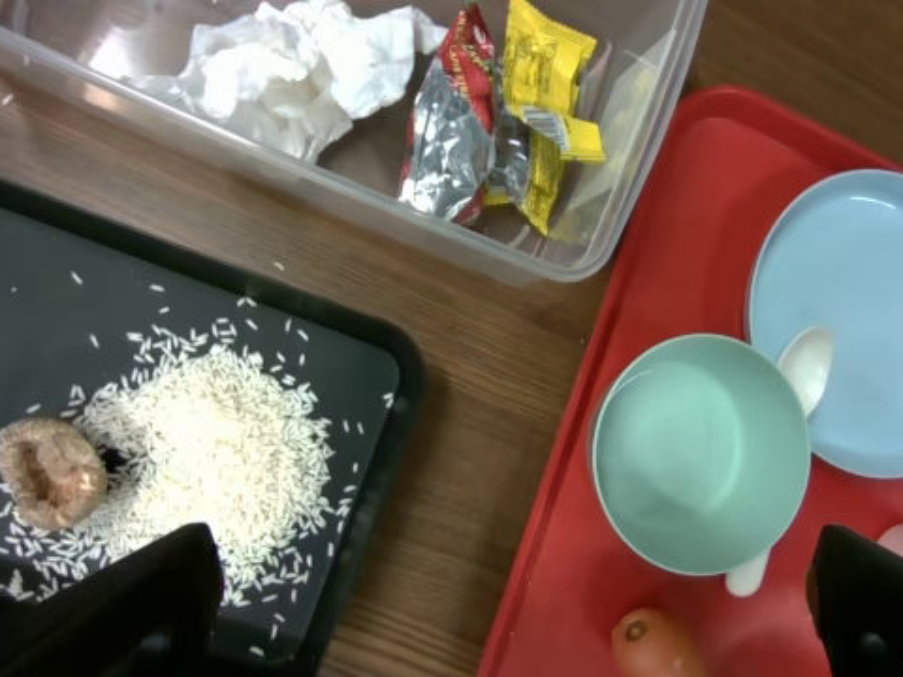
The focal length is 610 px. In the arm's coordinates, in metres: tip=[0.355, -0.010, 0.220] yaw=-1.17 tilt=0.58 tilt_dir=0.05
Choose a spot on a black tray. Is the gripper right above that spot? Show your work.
Black tray: at (6, 237)
Spot straight below the gripper: (422, 440)
Gap right in the picture ≈ -0.197 m
Gap up in the picture ≈ 0.096 m
Picture right, in the arm's axes = (cos(yaw), sin(yaw)) = (cos(-1.17), sin(-1.17)) = (0.390, -0.921)
Picture up, in the arm's axes = (-sin(yaw), cos(yaw)) = (0.921, 0.390)
Move = gap right × picture right + gap up × picture up = -0.197 × (0.390, -0.921) + 0.096 × (0.921, 0.390) = (0.012, 0.219) m
Goal = tip + move = (0.355, -0.010) + (0.012, 0.219) = (0.367, 0.209) m
Distance to move = √(0.012² + 0.219²) = 0.219 m
Lined up (within 0.02 m)? 0.219 ≥ 0.02, so no
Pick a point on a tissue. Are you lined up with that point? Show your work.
Tissue: at (300, 68)
Spot straight below the gripper: (422, 440)
Gap right in the picture ≈ -0.060 m
Gap up in the picture ≈ 0.166 m
Picture right, in the arm's axes = (cos(yaw), sin(yaw)) = (cos(-1.17), sin(-1.17)) = (0.390, -0.921)
Picture up, in the arm's axes = (-sin(yaw), cos(yaw)) = (0.921, 0.390)
Move = gap right × picture right + gap up × picture up = -0.060 × (0.390, -0.921) + 0.166 × (0.921, 0.390) = (0.129, 0.120) m
Goal = tip + move = (0.355, -0.010) + (0.129, 0.120) = (0.484, 0.110) m
Distance to move = √(0.129² + 0.120²) = 0.176 m
Lined up (within 0.02 m)? 0.176 ≥ 0.02, so no
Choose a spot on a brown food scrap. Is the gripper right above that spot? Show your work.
Brown food scrap: at (53, 469)
Spot straight below the gripper: (422, 440)
Gap right in the picture ≈ -0.160 m
Gap up in the picture ≈ -0.009 m
Picture right, in the arm's axes = (cos(yaw), sin(yaw)) = (cos(-1.17), sin(-1.17)) = (0.390, -0.921)
Picture up, in the arm's axes = (-sin(yaw), cos(yaw)) = (0.921, 0.390)
Move = gap right × picture right + gap up × picture up = -0.160 × (0.390, -0.921) + (-0.009) × (0.921, 0.390) = (-0.071, 0.144) m
Goal = tip + move = (0.355, -0.010) + (-0.071, 0.144) = (0.284, 0.134) m
Distance to move = √((-0.071)² + 0.144²) = 0.161 m
Lined up (within 0.02 m)? 0.161 ≥ 0.02, so no
